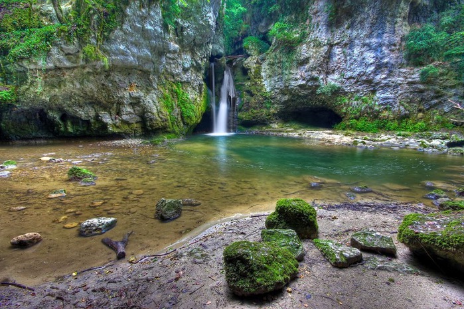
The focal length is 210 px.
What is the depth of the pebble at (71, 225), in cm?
333.4
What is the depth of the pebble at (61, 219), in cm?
349.0
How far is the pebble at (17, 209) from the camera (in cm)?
381.8
